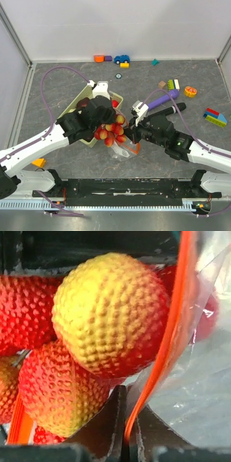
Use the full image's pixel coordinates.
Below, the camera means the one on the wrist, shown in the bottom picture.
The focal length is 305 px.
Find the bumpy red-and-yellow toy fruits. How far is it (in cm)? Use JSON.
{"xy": [111, 313], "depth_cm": 9.0}
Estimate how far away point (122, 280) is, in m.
0.092
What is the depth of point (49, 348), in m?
0.119
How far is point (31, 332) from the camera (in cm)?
11.5
